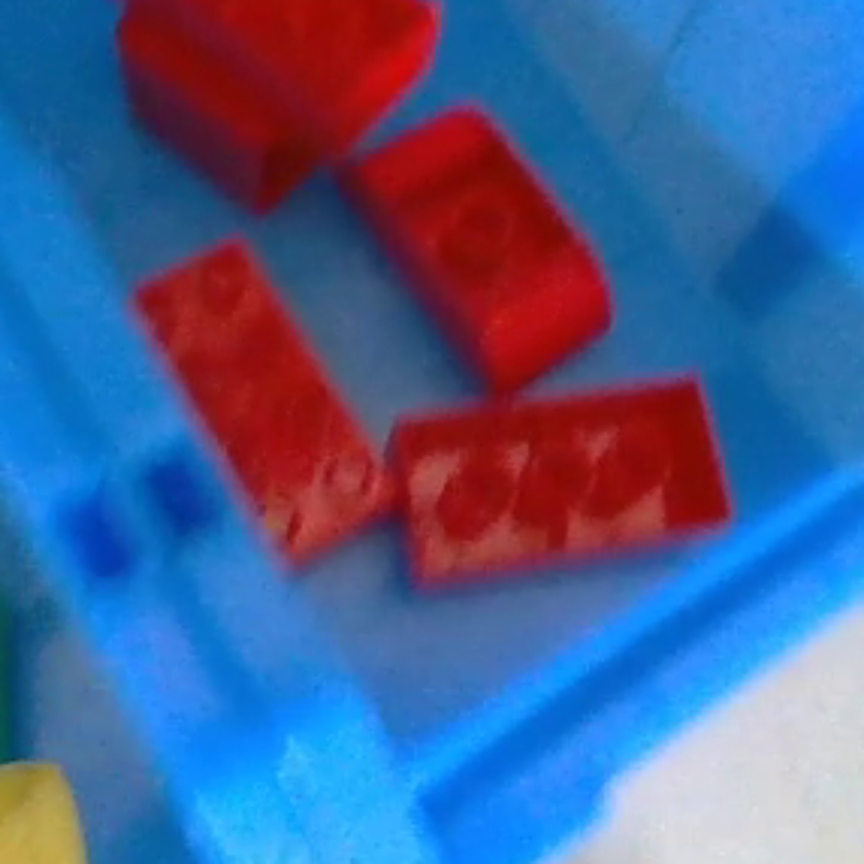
Question: Before I do anything, I need to know how wide the red lego near (490, 249) is. Answer in cm.
Answer: 3.4 cm

Question: How long would the red lego near (490, 249) be if I held it up to a ruler in cm?
Answer: 5.8 cm

Question: Looking at this photo, what's the depth of the red lego near (490, 249) in cm?
Answer: 24.6 cm

